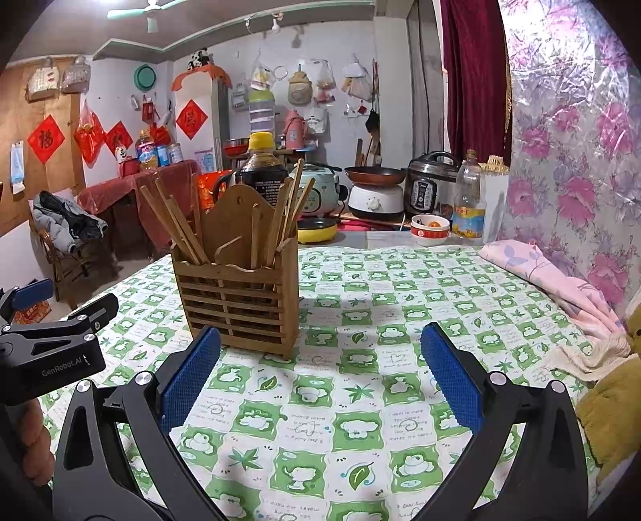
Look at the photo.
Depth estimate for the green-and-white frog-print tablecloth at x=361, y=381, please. 9.4 inches
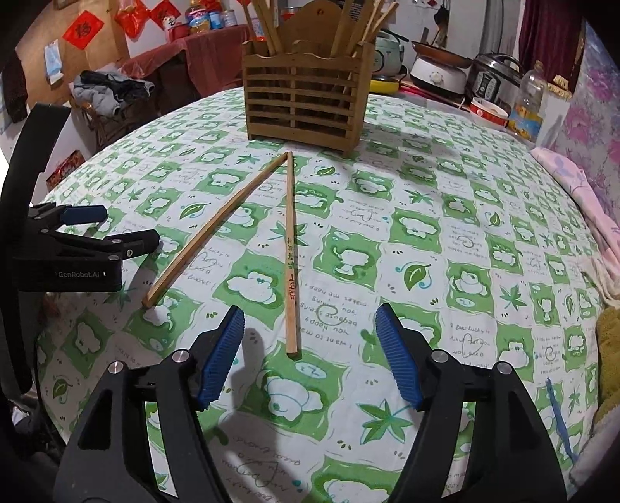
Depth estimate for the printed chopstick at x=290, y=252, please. 6.3 inches
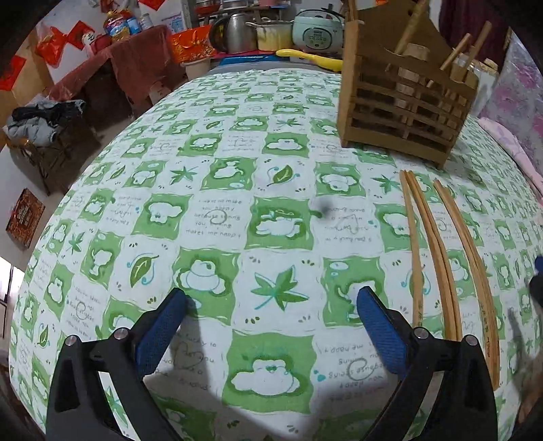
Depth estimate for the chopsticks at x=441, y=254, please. 4.8 inches
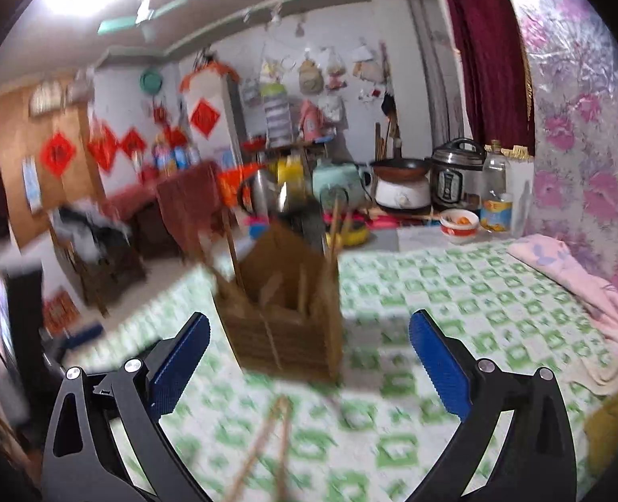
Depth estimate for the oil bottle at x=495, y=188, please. 22.0 inches
